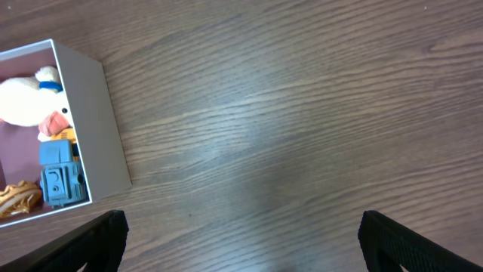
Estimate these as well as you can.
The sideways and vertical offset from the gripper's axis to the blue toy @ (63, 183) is 0.214 m left and 0.104 m down.
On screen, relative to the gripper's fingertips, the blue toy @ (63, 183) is higher.
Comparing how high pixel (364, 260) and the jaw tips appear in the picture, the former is lower.
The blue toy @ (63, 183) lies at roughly 0.292 m from the camera.
